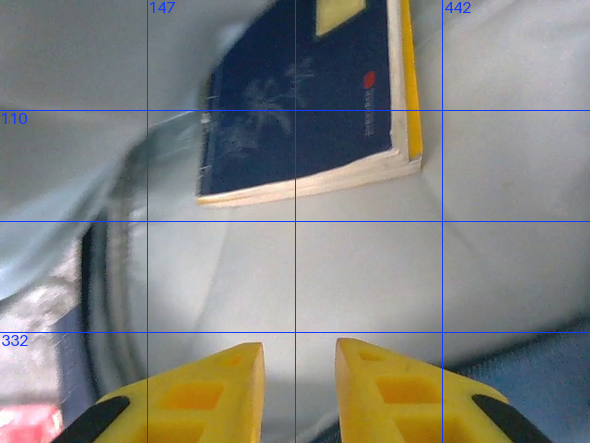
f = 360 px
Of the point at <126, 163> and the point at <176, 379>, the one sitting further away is the point at <126, 163>.
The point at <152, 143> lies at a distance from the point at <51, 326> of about 20.7 cm.
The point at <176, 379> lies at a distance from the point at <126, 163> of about 27.4 cm.
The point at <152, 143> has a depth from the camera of 30.5 cm.
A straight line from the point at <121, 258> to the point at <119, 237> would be 1.8 cm long.
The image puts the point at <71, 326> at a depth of 31.6 cm.
